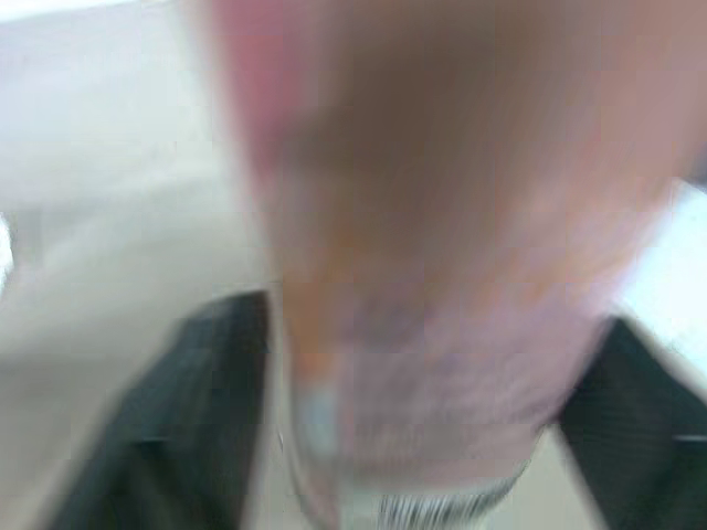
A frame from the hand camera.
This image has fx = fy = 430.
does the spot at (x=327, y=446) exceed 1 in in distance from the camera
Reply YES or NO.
YES
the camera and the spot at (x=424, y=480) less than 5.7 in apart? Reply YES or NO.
YES
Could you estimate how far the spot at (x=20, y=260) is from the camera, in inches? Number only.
7.1
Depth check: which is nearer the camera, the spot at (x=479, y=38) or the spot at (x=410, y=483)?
spot at (x=410, y=483)
